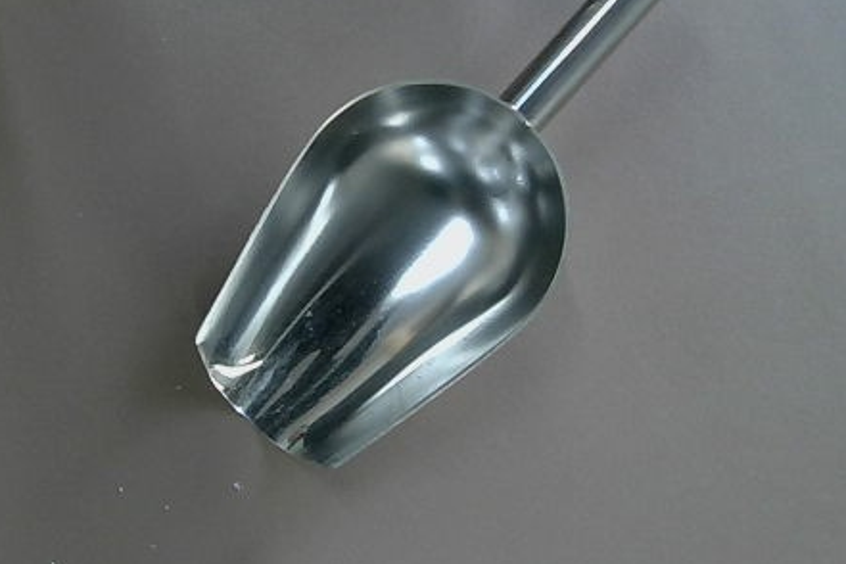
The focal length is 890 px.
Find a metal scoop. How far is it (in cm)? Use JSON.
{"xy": [405, 248], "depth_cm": 31.3}
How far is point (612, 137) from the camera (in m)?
0.34
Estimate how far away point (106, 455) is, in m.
0.34
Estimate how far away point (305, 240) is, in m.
0.31
